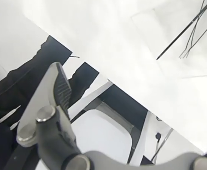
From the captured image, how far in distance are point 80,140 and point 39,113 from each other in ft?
1.045

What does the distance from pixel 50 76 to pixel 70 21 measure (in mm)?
221

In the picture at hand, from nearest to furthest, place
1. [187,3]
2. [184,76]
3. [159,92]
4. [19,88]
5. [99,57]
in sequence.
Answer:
[187,3] → [184,76] → [159,92] → [99,57] → [19,88]

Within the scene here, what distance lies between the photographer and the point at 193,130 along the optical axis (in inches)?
11.73

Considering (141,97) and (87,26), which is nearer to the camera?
(87,26)

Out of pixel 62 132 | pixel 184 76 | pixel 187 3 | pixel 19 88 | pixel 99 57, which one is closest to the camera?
pixel 62 132

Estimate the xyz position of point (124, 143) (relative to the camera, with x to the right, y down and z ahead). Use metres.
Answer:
(0.054, 0.131, 0.422)

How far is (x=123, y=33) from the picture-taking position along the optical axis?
243 mm

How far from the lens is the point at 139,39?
231 mm

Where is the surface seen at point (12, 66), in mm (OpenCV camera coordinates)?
(-1532, -386, 3397)

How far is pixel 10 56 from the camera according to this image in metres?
3.105

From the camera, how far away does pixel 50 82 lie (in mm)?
112

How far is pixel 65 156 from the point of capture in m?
0.076

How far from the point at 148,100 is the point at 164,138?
1484mm

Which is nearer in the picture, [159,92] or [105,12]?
[105,12]

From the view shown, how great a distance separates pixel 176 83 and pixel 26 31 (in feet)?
7.374

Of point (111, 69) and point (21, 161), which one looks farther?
point (111, 69)

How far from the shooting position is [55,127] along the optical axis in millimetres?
87

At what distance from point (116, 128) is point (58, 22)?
0.879 ft

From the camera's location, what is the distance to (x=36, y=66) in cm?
82.5

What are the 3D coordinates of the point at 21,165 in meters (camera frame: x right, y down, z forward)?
(-0.031, 0.031, 0.087)

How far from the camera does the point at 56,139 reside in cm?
8.2

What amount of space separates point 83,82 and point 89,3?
0.766 meters
